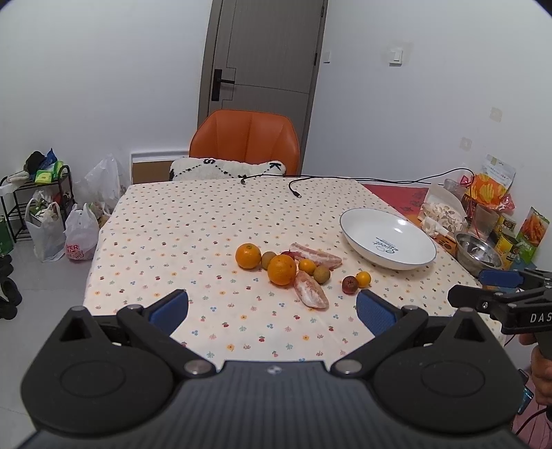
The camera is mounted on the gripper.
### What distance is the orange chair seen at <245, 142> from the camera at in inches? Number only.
43.4

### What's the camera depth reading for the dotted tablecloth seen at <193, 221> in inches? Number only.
19.0

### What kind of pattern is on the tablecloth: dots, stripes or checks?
Dots

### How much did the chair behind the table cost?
Can't tell from the photo

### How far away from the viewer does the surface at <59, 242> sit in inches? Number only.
49.4

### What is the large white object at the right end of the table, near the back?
A white bowl or dish

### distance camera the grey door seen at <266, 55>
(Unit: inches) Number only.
61.5

